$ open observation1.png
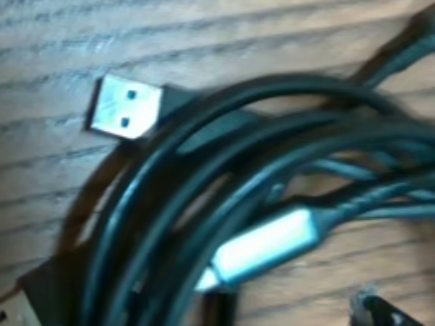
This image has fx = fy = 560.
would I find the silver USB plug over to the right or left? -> left
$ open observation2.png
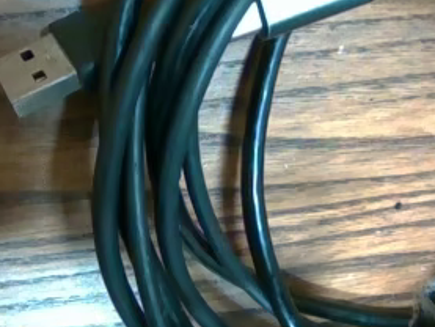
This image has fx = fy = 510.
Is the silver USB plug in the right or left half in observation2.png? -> left
